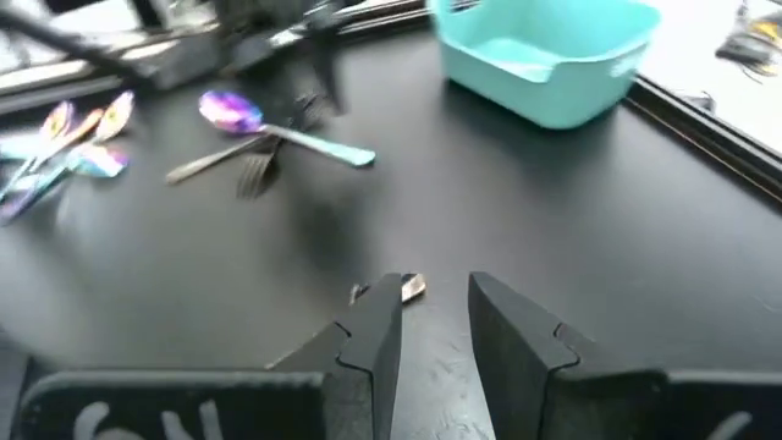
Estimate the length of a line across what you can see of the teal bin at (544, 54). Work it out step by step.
Actual size ≈ 18.4 cm
Edge pixels: (444, 64), (638, 64)
Size in pixels = 638 - 444 = 194 px
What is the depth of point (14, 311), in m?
0.286
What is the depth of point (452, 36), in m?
0.446
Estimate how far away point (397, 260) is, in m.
0.295
